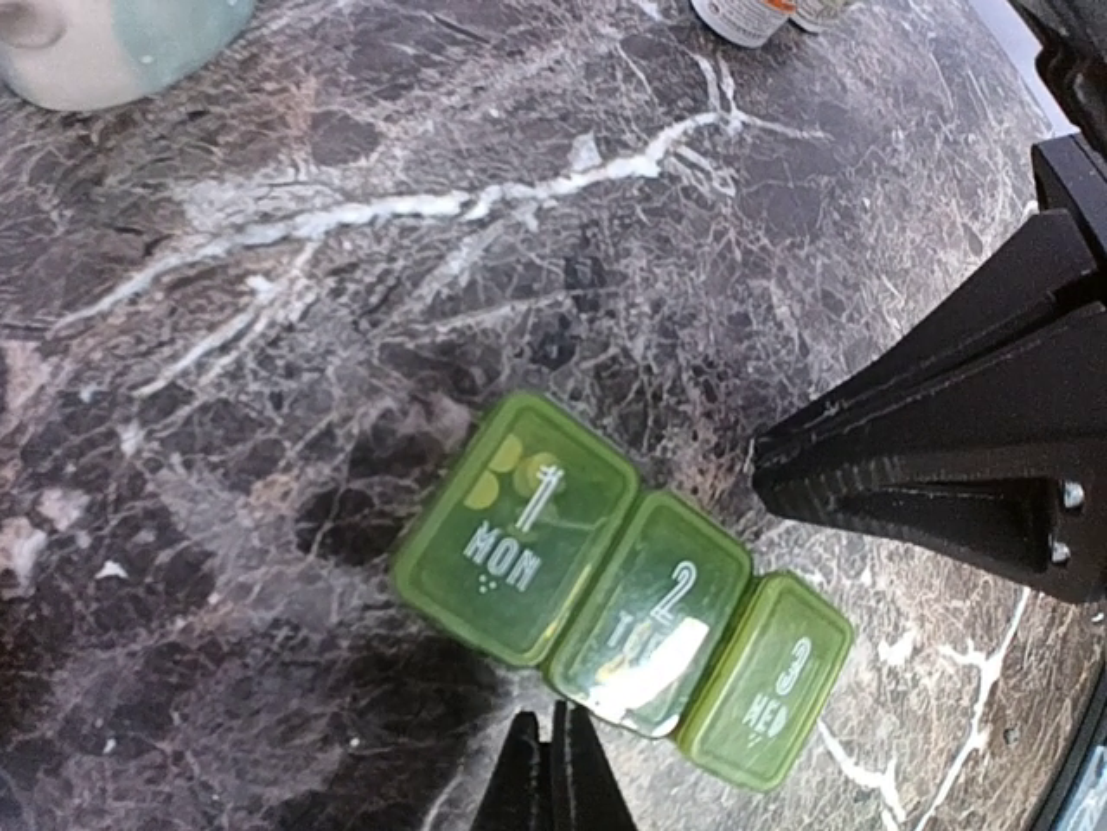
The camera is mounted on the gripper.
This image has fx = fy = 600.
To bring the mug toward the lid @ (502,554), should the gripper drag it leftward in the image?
no
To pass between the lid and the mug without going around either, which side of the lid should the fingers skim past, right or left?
left
